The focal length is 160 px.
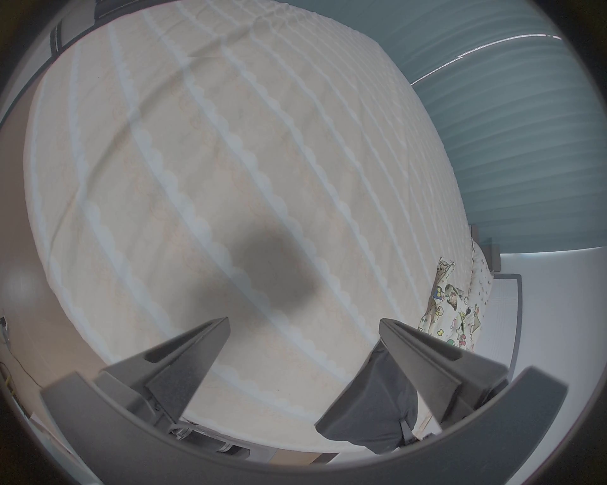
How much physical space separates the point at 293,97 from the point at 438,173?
65.7 centimetres

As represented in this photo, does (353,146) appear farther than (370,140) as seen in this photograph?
No

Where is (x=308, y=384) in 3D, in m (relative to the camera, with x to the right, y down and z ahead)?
(0.008, 0.183, 0.171)

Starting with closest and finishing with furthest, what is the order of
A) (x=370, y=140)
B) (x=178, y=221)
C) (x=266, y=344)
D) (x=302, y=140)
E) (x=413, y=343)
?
(x=413, y=343)
(x=178, y=221)
(x=266, y=344)
(x=302, y=140)
(x=370, y=140)

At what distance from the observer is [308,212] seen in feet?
0.609

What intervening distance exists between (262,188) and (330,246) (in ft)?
0.337

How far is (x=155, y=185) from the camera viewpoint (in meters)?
0.109

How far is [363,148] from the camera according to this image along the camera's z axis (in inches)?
9.77

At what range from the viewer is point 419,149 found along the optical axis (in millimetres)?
407

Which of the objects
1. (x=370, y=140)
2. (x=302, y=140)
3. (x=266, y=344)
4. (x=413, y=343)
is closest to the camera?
(x=413, y=343)

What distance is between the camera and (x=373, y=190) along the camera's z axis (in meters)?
0.252

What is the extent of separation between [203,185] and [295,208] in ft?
0.313

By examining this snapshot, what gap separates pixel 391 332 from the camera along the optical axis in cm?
7.5

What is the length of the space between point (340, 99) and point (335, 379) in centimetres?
46.1

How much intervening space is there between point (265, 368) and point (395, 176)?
387 mm

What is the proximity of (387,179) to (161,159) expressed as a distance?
33.6 cm

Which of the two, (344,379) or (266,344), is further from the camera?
(344,379)

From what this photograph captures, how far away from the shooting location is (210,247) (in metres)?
0.132

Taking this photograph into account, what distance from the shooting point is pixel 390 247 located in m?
0.268

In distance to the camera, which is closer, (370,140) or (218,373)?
(218,373)

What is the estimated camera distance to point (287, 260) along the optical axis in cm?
16.9

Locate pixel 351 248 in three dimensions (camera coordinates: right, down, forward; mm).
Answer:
(66, 8, 217)

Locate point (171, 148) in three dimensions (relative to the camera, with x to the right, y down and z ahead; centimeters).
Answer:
(-12.3, -8.9, 11.4)
